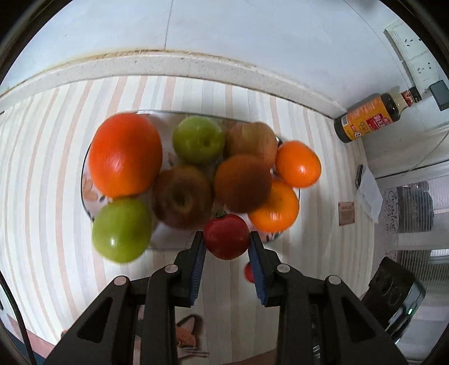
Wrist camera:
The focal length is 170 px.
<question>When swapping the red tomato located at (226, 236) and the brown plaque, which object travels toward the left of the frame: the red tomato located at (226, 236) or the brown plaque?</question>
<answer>The brown plaque</answer>
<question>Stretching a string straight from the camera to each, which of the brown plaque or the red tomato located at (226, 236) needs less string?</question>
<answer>The red tomato</answer>
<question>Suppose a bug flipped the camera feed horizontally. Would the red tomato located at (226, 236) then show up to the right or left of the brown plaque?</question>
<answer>Right</answer>
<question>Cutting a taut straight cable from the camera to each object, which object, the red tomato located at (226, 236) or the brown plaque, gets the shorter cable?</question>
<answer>The red tomato</answer>
